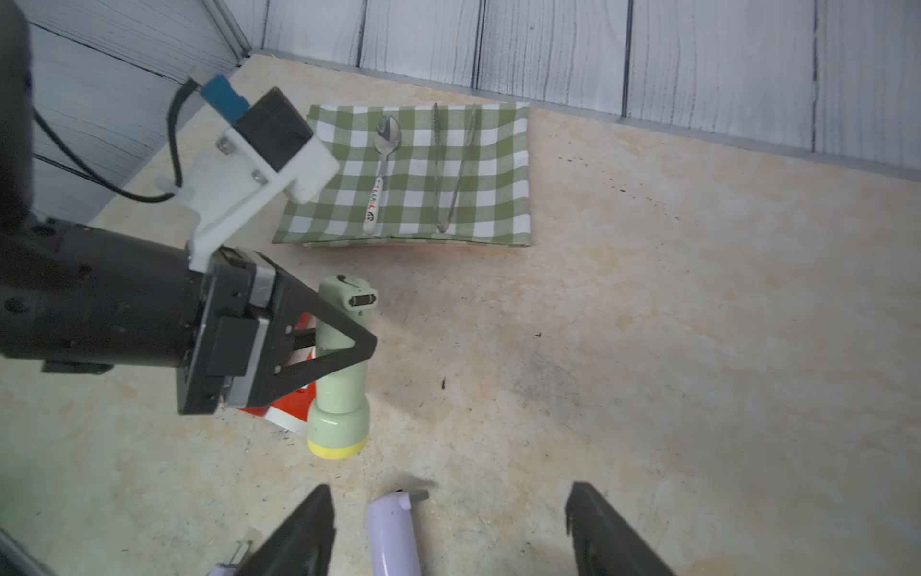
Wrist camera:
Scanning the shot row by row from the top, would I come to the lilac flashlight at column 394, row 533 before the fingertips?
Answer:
no
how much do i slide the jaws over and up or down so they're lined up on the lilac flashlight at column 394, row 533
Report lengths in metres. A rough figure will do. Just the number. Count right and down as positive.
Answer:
(-0.05, 0.17)
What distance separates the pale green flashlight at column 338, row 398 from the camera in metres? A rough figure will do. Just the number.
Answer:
0.22
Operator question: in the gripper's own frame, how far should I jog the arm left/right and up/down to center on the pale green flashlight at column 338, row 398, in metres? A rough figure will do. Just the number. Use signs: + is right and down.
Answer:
(-0.08, 0.06)
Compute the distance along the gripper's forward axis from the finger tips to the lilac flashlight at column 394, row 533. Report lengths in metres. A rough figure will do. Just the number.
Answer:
0.09
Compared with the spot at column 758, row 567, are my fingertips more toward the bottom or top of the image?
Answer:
top
